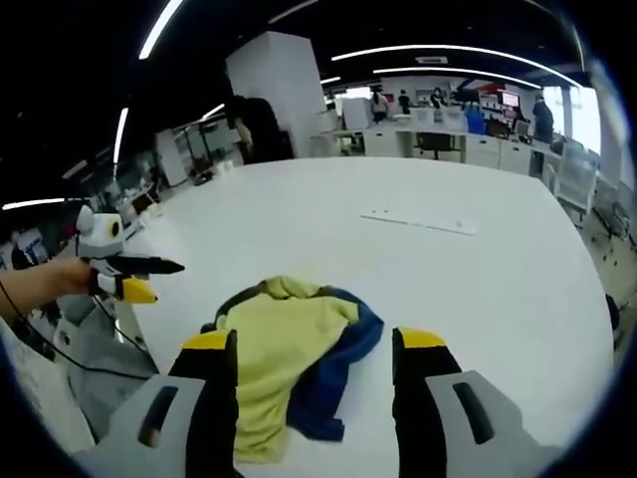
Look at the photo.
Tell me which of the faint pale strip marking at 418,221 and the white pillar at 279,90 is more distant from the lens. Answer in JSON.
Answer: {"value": "white pillar"}
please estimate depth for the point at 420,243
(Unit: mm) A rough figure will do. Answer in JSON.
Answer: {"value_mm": 403}
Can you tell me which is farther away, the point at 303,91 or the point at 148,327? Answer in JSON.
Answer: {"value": "point at 303,91"}
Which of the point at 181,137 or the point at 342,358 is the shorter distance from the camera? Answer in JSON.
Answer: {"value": "point at 342,358"}
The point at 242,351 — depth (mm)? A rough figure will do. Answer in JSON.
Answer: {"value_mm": 220}
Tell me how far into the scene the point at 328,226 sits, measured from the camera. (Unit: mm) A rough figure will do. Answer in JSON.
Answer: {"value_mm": 534}
